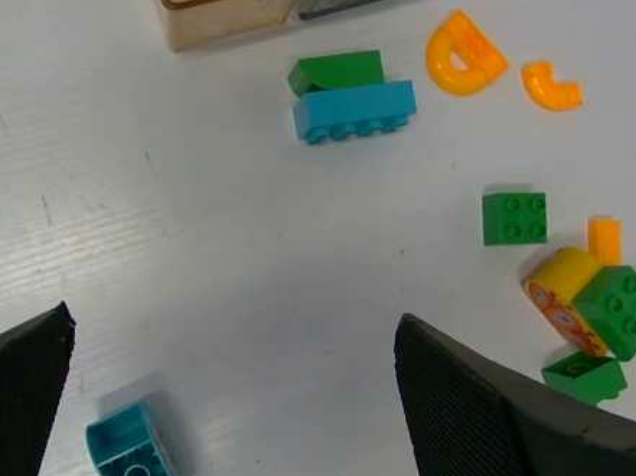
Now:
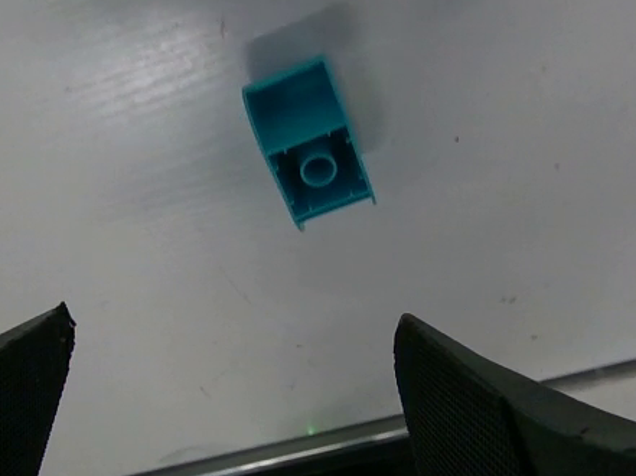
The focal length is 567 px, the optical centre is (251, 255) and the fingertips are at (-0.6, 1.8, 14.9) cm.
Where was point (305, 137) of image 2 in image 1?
[122, 451]
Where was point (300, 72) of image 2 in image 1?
[125, 412]
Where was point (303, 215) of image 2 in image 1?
out of view
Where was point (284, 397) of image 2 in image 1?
out of view
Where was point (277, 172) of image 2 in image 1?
out of view
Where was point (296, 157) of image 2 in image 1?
[120, 469]
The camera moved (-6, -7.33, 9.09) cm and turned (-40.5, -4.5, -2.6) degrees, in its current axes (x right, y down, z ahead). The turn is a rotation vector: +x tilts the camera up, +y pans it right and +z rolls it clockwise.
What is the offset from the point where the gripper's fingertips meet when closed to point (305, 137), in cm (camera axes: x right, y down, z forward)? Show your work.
Same point in image 1: (122, 451)
Lens distortion: small
Without the rotation = (122, 451) rotated by (40.5, 4.5, 2.6) degrees = (169, 27)
Disparity in x = 169 - 305 = -136 px
Pixels from centre = 169 - 251 = -82 px
Depth = (focal length * move right - pixels from centre * move ahead) / disparity = (567 * (-6) - (-82) * 9.09) / (-136) = (-3402 - (-745.38)) / (-136) = -2656.62 / (-136) = 19.5 cm
Right of the camera = (x - centre x) * depth / focal length = (305 - 251) * 19.5 / 567 = 1.9 cm
Down from the camera = (y - centre y) * depth / focal length = (137 - 255) * 19.5 / 567 = -4.1 cm
From the fingertips = (right, down, depth) - fingertips = (1.9, -4.1, 19.5) - (-0.6, 1.8, 14.9) = (2.5, -5.9, 4.6) cm
Between the fingers? no
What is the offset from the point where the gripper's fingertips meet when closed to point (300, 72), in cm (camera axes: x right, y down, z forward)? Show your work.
Same point in image 1: (125, 412)
Lens distortion: small
Without the rotation = (125, 412) rotated by (40.5, 4.5, 2.6) degrees = (169, -14)
Disparity in x = 169 - 300 = -131 px
Pixels from centre = 169 - 251 = -82 px
Depth = (focal length * move right - pixels from centre * move ahead) / disparity = (567 * (-6) - (-82) * 9.09) / (-131) = (-3402 - (-745.38)) / (-131) = -2656.62 / (-131) = 20.3 cm
Right of the camera = (x - centre x) * depth / focal length = (300 - 251) * 20.3 / 567 = 1.8 cm
Down from the camera = (y - centre y) * depth / focal length = (72 - 255) * 20.3 / 567 = -6.6 cm
From the fingertips = (right, down, depth) - fingertips = (1.8, -6.6, 20.3) - (-0.6, 1.8, 14.9) = (2.4, -8.4, 5.4) cm
Between the fingers? no
